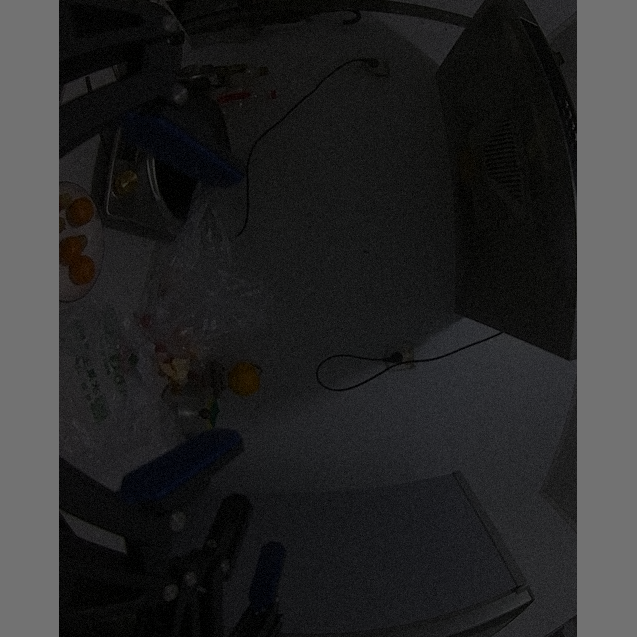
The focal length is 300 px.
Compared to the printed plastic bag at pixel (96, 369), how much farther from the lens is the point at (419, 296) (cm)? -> 48.8 centimeters
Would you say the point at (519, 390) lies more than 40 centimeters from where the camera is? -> Yes
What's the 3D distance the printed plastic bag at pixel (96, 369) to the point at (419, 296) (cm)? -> 87.1 centimeters
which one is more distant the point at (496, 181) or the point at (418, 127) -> The point at (418, 127)
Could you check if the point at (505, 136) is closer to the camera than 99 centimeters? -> Yes
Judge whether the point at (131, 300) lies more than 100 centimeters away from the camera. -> No
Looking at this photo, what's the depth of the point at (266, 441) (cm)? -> 97.0 centimeters
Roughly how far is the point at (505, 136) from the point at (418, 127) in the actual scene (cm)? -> 33.7 centimeters
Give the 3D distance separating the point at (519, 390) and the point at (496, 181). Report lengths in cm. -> 82.9 centimeters
